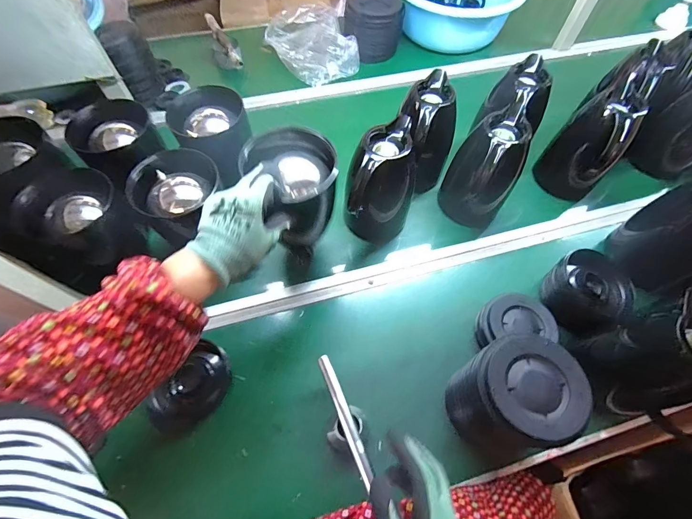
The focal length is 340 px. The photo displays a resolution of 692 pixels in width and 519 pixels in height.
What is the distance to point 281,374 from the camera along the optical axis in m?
0.549

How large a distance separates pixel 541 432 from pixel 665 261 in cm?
43.0

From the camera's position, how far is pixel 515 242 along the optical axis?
688 millimetres

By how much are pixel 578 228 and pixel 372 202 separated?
1.488 feet

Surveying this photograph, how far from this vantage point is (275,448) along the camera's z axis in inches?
19.66

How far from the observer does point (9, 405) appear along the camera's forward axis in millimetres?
259

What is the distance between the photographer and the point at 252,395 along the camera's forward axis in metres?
0.535

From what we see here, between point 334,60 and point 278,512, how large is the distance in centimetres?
98.6

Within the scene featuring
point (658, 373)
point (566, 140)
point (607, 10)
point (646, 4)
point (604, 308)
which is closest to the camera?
point (658, 373)

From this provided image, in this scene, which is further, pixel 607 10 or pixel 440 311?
pixel 607 10

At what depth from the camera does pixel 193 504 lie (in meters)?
0.462

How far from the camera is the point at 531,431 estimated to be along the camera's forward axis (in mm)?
356

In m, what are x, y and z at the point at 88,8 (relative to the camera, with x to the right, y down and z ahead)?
(-0.612, -0.597, 0.810)

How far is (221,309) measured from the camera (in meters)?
0.586

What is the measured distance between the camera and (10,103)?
2.420ft

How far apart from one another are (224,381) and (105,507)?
0.294 metres

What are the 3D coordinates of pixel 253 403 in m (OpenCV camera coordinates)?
(-0.145, 0.226, 0.529)

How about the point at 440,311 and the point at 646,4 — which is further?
the point at 646,4

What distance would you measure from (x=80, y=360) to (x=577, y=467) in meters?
0.671

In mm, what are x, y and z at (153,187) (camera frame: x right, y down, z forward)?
(-292, -109, 517)

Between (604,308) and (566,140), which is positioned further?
(566,140)

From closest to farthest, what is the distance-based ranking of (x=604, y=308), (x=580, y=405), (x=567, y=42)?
1. (x=580, y=405)
2. (x=604, y=308)
3. (x=567, y=42)

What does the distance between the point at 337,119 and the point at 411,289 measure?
570 mm
